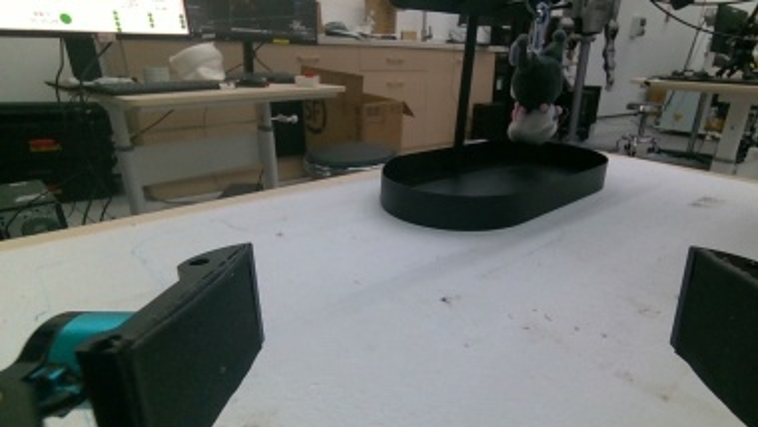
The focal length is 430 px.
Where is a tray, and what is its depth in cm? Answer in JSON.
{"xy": [461, 184], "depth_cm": 47.5}
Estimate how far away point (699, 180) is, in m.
0.532
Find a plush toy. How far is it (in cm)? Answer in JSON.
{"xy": [539, 72], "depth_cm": 49.1}
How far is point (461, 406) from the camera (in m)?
0.181
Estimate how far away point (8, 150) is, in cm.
197.4
